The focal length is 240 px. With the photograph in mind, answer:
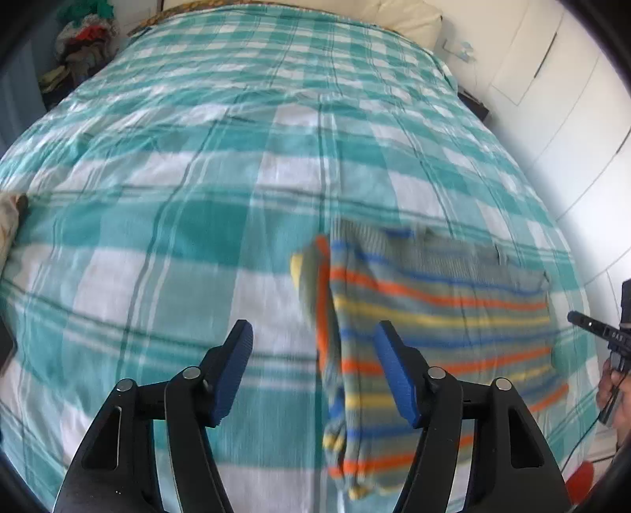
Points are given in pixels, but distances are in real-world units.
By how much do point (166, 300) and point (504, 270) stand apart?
1.388 ft

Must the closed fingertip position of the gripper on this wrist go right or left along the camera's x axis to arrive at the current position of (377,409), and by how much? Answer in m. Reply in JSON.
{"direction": "right", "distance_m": 0.051}

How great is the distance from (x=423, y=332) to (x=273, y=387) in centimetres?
14.7

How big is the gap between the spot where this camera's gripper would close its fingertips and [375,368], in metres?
0.088

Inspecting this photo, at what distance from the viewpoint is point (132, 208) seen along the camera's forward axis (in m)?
0.215

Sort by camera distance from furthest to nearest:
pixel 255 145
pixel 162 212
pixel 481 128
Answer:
pixel 481 128 > pixel 255 145 > pixel 162 212

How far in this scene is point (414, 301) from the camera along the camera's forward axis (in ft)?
0.732

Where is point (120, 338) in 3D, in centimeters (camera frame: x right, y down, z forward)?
(-16.8, 6.7, 15.4)

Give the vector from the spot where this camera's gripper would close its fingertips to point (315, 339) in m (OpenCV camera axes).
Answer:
(0.002, 0.031, 0.067)

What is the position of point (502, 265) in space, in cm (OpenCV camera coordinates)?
(28.1, 0.6, 28.0)

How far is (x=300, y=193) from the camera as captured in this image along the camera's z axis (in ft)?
0.876

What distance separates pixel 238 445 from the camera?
0.140 m

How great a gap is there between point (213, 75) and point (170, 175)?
439mm

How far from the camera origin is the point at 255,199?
0.250 m

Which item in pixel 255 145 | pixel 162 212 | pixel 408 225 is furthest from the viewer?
pixel 255 145

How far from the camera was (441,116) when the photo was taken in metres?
0.584

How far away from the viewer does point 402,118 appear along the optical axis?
47.3cm

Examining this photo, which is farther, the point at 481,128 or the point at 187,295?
the point at 481,128

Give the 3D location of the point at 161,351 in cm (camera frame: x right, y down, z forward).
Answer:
(-12.4, 7.3, 16.2)

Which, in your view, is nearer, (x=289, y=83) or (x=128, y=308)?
(x=128, y=308)

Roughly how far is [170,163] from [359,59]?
2.991 ft

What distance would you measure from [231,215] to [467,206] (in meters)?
0.347

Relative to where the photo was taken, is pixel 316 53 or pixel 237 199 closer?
pixel 237 199

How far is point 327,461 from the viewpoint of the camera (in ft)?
0.474

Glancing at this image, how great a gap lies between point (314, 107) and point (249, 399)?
47.5 cm

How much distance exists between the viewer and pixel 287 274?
0.735ft

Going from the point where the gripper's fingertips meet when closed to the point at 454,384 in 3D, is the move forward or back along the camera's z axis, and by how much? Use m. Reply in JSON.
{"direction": "back", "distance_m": 0.068}
